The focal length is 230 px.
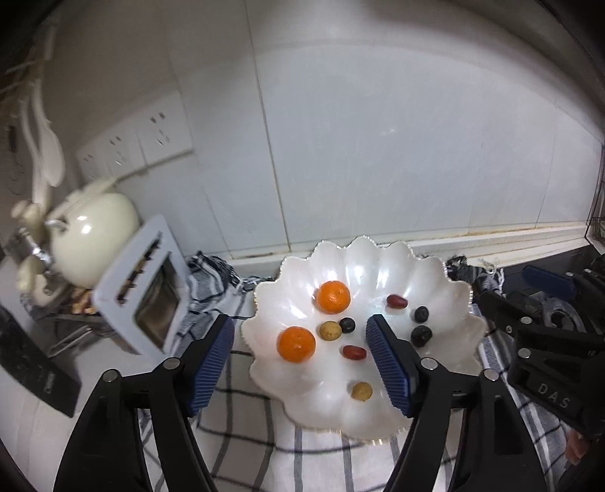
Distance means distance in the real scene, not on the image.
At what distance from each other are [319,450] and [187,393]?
20.4cm

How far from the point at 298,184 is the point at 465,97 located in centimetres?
29.5

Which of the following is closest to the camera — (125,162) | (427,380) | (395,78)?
(427,380)

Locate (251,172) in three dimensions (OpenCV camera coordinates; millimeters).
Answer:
(-67, -118, 303)

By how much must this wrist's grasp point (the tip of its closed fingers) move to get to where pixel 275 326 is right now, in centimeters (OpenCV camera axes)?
(-3.0, 5.2, 14.8)

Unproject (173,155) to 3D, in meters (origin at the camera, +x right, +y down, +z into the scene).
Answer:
(-0.182, -0.147, 0.278)

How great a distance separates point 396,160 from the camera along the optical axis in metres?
0.29

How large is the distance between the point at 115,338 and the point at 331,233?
400 mm

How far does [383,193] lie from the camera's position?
322 millimetres

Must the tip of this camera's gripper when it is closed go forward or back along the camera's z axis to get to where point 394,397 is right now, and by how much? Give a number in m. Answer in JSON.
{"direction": "back", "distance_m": 0.059}

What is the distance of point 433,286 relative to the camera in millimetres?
290

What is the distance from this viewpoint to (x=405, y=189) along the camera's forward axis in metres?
0.32

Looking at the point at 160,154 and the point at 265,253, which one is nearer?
the point at 160,154

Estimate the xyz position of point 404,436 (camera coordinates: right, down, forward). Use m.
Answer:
(0.113, 0.193, 0.174)

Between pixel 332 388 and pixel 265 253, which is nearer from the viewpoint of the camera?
pixel 332 388

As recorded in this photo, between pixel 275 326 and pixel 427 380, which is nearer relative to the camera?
pixel 427 380

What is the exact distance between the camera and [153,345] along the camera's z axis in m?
0.24

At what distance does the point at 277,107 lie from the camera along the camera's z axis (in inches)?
9.76

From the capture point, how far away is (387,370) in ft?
0.27

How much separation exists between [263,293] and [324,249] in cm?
11.5

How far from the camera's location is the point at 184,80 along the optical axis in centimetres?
21.2

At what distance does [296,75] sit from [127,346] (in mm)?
463

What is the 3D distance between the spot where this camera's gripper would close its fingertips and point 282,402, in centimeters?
11.1

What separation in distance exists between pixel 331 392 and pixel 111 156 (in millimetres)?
467

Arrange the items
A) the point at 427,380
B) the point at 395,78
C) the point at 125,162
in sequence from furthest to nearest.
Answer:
the point at 125,162, the point at 395,78, the point at 427,380

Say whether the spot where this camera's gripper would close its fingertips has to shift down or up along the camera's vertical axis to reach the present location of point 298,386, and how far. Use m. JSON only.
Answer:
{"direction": "down", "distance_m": 0.108}

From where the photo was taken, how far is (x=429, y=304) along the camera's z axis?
0.29 m
